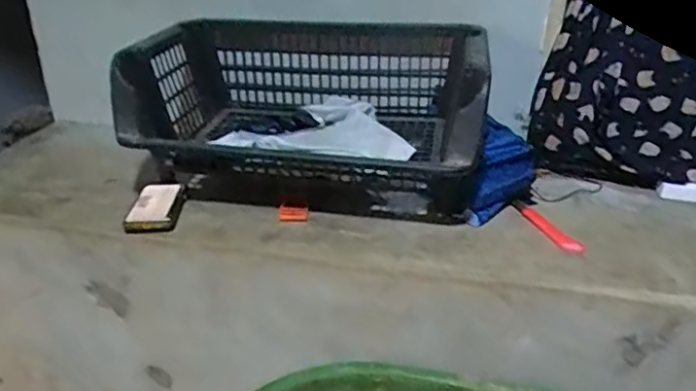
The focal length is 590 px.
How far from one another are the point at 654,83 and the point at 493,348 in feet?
1.852

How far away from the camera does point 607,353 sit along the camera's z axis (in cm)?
84.1

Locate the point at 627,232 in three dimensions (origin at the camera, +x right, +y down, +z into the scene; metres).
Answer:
(0.451, 0.060, 0.951)

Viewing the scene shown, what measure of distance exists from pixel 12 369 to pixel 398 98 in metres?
0.940

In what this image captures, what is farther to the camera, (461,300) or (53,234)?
(53,234)

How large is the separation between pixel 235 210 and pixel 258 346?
23.9 cm

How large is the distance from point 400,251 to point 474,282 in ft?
0.387

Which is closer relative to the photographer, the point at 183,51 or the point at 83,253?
the point at 83,253

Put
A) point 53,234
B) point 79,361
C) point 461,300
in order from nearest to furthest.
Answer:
point 461,300, point 53,234, point 79,361

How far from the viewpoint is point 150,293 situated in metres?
1.003

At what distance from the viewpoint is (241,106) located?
4.298 feet

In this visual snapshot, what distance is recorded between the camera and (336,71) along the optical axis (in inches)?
48.13

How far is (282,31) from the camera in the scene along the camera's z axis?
4.073 ft

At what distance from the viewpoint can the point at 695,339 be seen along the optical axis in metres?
0.809

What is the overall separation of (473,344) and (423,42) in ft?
1.989

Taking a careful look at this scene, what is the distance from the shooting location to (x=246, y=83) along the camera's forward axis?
1.284 metres

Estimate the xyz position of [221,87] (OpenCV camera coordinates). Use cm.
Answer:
(-26.9, -23.0, 124.9)

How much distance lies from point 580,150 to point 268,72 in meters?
0.663

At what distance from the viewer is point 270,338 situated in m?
1.009

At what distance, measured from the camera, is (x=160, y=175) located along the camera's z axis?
1175 mm

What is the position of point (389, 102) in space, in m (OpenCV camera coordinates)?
(0.085, -0.192, 1.218)

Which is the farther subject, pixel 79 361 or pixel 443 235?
pixel 79 361

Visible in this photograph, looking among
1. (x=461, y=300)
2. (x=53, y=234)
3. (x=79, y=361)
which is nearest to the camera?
(x=461, y=300)
